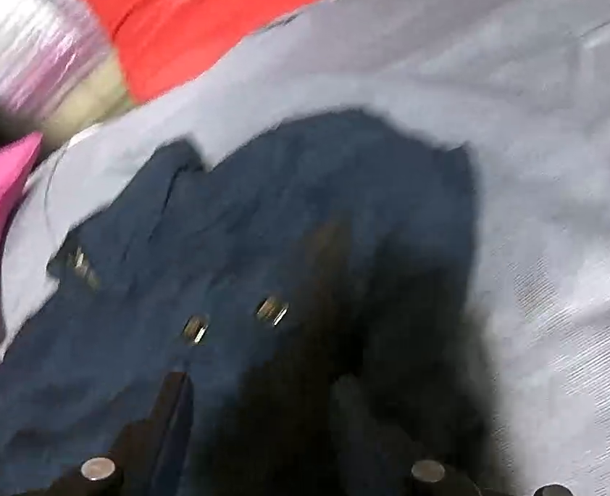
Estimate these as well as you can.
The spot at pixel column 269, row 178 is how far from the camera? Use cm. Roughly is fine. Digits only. 26
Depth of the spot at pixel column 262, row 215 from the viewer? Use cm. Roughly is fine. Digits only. 25
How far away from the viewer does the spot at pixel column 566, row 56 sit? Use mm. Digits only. 227
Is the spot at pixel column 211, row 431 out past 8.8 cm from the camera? yes
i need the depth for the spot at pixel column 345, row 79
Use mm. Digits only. 324
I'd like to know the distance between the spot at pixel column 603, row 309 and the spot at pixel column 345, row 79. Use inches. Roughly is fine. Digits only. 10
